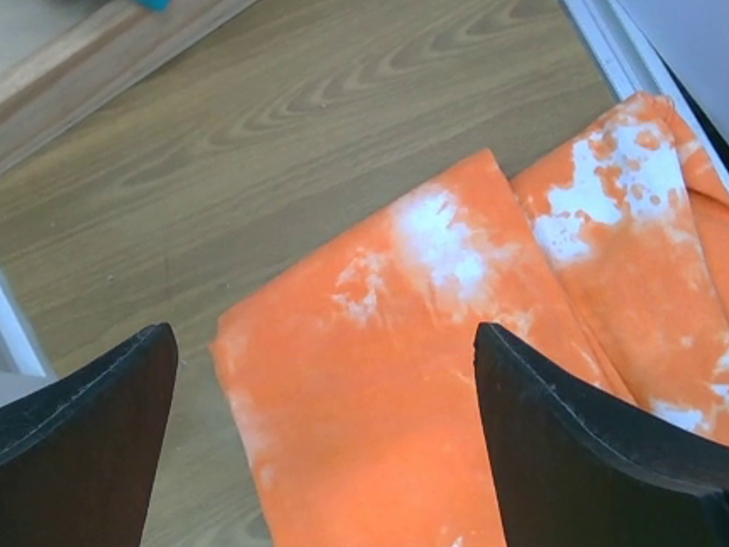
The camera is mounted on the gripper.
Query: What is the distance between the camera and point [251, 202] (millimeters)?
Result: Maybe 383mm.
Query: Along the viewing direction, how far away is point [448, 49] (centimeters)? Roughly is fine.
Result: I'd estimate 39cm.
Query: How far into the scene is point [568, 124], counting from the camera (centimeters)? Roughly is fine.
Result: Depth: 38cm.
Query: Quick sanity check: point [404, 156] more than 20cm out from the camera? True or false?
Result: True
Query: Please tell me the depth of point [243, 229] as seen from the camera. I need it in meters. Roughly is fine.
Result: The depth is 0.38m.
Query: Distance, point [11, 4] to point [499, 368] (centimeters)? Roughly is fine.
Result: 45cm or so.
